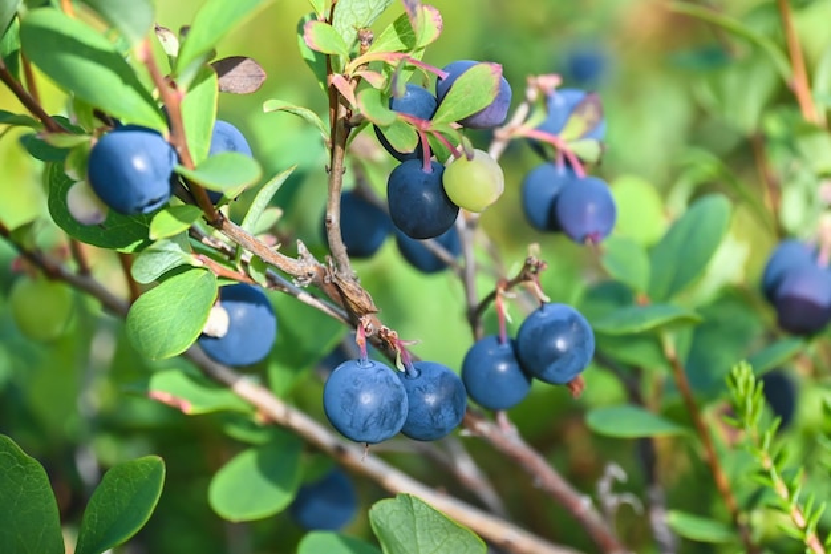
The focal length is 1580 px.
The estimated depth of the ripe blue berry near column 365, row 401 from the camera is 165mm.
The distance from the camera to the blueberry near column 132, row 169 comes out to 151mm.
